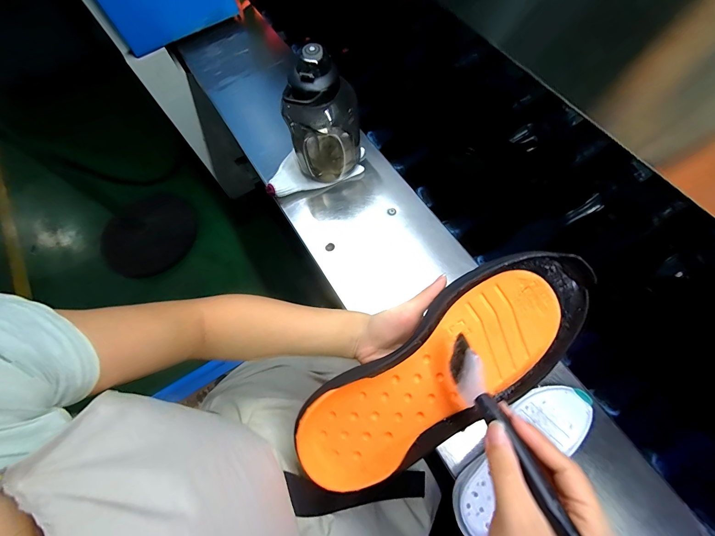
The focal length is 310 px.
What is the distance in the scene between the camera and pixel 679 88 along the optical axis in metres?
0.483

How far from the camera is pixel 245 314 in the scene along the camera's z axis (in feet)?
1.108

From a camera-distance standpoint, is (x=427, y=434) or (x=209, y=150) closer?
(x=427, y=434)

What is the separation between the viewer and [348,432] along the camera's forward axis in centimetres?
31.3

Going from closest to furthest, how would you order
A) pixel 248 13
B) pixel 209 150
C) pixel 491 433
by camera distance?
pixel 491 433, pixel 248 13, pixel 209 150

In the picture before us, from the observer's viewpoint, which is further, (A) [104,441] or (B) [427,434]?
(B) [427,434]

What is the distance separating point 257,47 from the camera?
0.787m

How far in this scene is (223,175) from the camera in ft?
3.805

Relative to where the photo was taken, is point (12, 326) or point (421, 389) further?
point (421, 389)

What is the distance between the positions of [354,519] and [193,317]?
0.284 meters

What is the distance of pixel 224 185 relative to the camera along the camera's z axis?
3.953 feet

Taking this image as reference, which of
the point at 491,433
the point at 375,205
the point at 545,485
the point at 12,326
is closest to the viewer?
the point at 12,326

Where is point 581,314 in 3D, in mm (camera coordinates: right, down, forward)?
(202, 42, 282)

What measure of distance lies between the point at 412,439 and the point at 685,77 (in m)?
0.656

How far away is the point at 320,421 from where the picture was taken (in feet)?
1.029

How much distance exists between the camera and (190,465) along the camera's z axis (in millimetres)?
193

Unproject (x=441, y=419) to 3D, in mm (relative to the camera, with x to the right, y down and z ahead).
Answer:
(81, 146, 301)

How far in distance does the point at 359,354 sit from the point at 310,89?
1.220 ft

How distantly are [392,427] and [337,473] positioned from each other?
0.067 metres

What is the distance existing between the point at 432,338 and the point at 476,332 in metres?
0.042

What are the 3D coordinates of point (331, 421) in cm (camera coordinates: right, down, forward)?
(-2.7, 15.4, 31.4)

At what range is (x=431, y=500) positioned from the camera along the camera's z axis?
47.7cm

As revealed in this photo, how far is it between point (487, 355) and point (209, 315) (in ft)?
0.921
